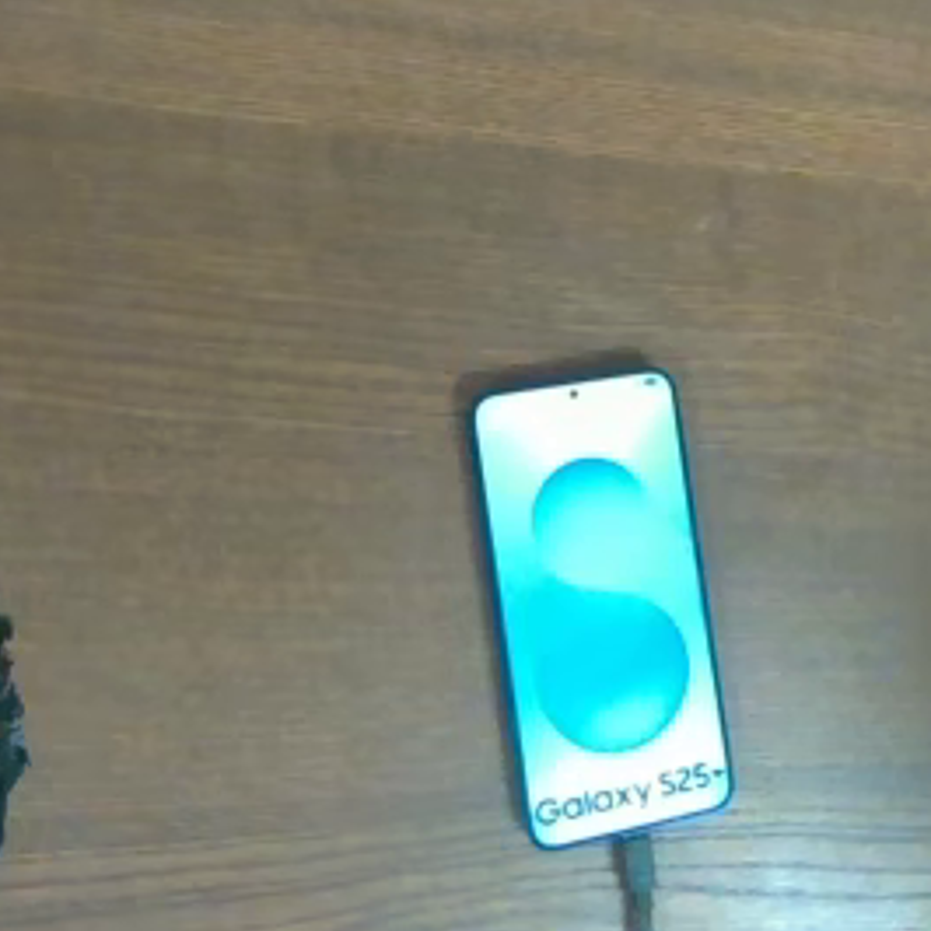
Determine the length of the phone located at (575, 442). Tell me briefly.
15.4 centimetres end to end.
Give your best guess for how wide the phone located at (575, 442) is. Tell me briefly.
Around 7.5 centimetres across.
